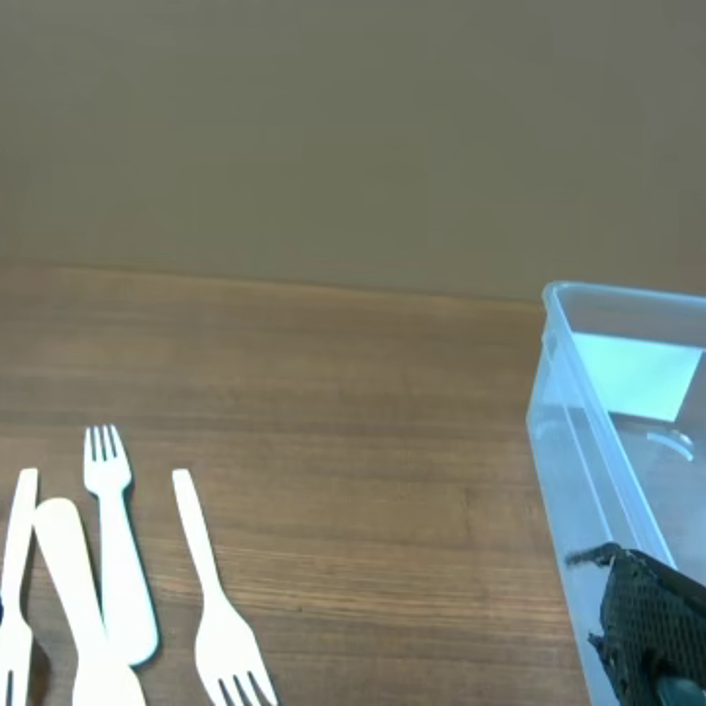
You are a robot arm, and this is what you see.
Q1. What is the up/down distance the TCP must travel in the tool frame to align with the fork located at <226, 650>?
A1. 6 inches down.

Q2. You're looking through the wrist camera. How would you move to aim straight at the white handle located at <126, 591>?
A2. 3 inches left, then 6 inches down.

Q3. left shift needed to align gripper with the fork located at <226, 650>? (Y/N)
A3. Y.

